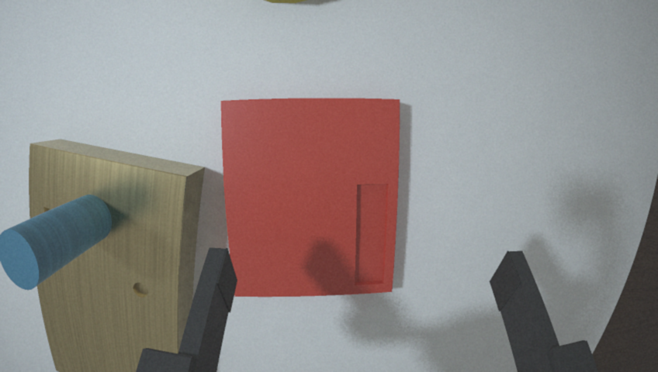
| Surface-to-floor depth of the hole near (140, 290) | 0.4 cm |
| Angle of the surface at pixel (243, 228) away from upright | 90° |
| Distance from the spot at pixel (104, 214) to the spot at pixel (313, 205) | 11.2 cm |
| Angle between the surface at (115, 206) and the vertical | 90° |
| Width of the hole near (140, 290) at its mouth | 1.0 cm |
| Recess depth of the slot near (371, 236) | 0.4 cm |
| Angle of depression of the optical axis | 78° |
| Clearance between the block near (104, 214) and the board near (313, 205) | 1.4 cm |
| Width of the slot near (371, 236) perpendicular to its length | 1.7 cm |
